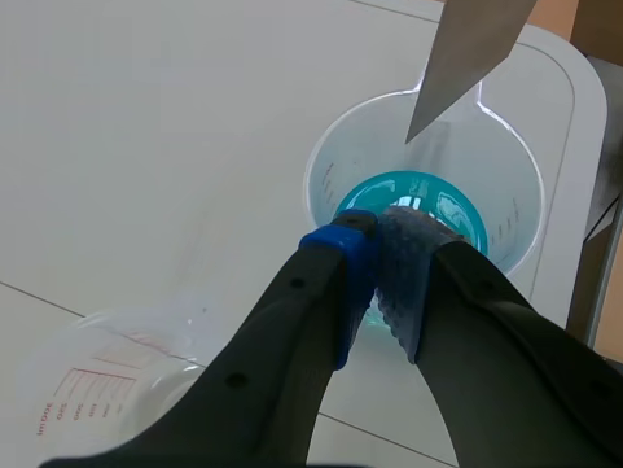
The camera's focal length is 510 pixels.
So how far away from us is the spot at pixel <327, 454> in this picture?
9.5 in.
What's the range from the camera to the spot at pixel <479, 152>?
It's about 8.7 in away.
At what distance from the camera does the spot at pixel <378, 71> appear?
12.3 in, roughly.
